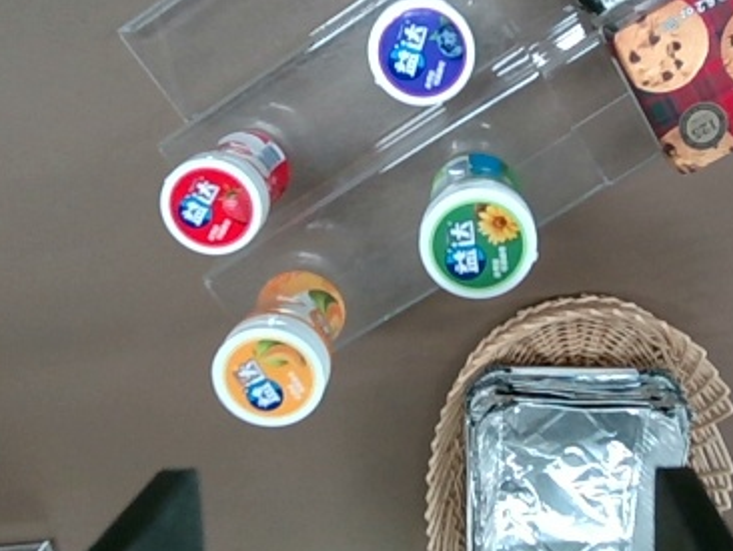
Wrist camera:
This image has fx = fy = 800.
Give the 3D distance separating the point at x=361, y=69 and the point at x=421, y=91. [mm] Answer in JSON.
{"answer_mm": 182}

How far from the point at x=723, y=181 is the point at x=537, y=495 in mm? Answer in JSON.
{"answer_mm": 270}

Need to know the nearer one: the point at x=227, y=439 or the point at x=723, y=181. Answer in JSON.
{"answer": "point at x=723, y=181"}

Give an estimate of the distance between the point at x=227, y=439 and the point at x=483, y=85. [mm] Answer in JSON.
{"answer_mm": 357}

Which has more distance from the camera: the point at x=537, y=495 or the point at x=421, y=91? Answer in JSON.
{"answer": "point at x=537, y=495"}

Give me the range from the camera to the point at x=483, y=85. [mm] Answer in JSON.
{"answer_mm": 534}

